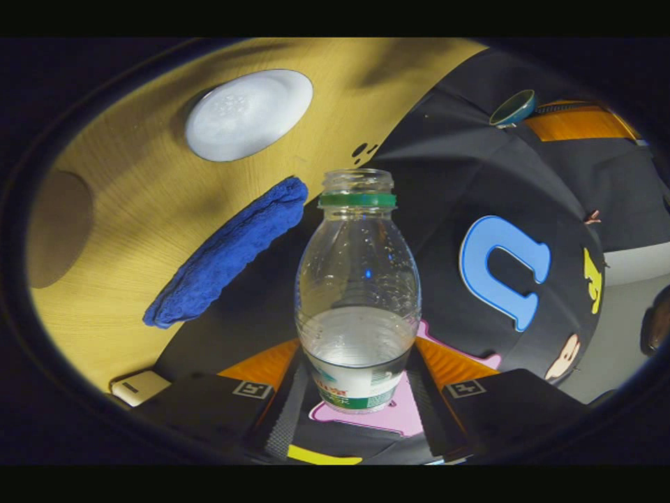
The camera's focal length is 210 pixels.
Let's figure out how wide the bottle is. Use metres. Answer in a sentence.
The bottle has a width of 0.062 metres.

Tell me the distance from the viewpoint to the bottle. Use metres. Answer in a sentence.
The camera is separated from the bottle by 0.092 metres.

